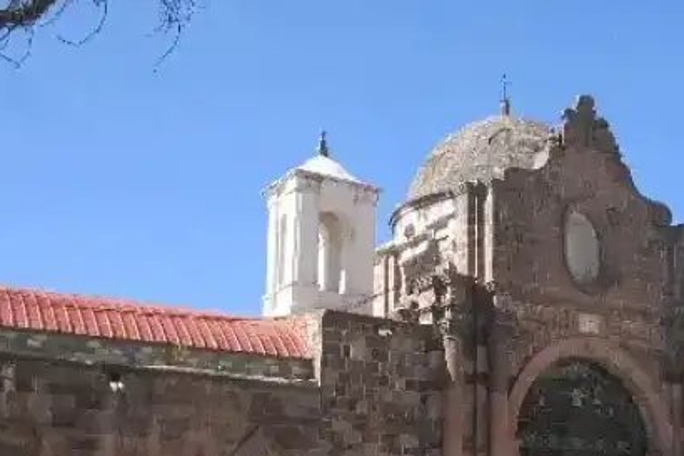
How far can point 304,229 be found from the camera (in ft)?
105

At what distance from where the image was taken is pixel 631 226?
2227cm

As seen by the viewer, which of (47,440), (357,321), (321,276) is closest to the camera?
(47,440)

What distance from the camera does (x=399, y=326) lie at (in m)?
19.3

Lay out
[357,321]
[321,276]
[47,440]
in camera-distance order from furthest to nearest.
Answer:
1. [321,276]
2. [357,321]
3. [47,440]

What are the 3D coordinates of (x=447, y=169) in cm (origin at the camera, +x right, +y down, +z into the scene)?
(237, -130, 2673)

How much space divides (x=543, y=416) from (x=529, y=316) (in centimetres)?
181

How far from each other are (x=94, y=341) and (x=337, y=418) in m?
3.84

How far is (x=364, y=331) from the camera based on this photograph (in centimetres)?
1894

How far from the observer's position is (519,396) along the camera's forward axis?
19.8m

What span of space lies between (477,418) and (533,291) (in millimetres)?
2518

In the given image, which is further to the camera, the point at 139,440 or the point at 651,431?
the point at 651,431

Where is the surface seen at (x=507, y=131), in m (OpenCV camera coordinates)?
(3.70, -2.15, 26.65)

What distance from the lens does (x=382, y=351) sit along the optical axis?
62.4 feet

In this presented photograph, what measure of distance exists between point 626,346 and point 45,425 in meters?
10.5

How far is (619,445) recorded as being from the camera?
21.4m

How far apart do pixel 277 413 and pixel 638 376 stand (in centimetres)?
722

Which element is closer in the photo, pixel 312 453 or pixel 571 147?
pixel 312 453

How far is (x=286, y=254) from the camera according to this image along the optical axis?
32.1 metres

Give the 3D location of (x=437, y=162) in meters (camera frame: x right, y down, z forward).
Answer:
(2.19, -1.47, 27.29)

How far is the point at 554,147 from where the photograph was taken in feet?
71.3

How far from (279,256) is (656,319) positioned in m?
13.1

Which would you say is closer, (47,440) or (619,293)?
(47,440)
